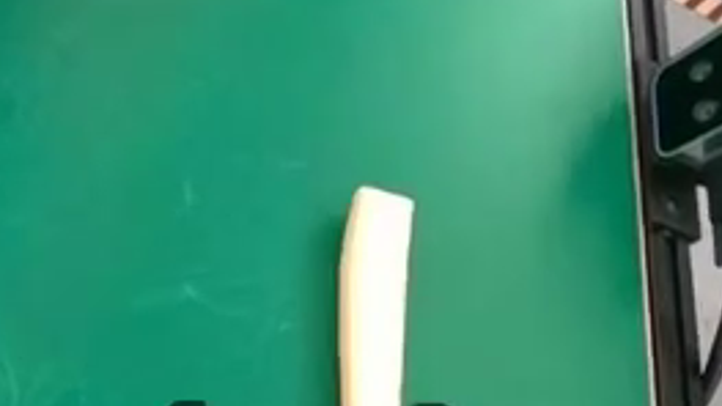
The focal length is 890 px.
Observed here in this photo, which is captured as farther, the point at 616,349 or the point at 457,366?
the point at 616,349

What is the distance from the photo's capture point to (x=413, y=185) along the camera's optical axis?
0.960 feet

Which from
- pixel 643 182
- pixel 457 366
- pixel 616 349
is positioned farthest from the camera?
pixel 643 182

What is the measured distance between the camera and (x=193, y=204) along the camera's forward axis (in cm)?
24.6

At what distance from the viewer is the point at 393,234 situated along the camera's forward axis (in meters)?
0.257

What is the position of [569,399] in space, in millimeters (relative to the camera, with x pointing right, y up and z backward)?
(64, -62, -284)

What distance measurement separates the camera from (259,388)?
0.755 feet

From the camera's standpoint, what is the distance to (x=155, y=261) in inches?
9.13

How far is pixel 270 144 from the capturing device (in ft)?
0.887

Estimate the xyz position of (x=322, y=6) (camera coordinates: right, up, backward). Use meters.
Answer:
(-0.014, 0.066, -0.309)

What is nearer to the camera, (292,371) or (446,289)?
(292,371)

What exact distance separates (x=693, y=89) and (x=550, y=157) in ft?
0.167

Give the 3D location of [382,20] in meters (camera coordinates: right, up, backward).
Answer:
(0.006, 0.063, -0.321)

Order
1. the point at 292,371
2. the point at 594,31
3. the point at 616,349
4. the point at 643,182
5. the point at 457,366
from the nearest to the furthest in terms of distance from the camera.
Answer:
1. the point at 292,371
2. the point at 457,366
3. the point at 616,349
4. the point at 643,182
5. the point at 594,31

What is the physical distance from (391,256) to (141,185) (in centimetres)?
7.2

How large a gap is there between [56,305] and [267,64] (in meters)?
0.110

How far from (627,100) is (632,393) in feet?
0.403

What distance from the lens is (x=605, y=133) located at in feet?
1.151

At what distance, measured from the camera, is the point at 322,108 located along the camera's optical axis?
28.8 centimetres

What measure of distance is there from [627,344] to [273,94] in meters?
0.143

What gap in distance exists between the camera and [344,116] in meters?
0.291
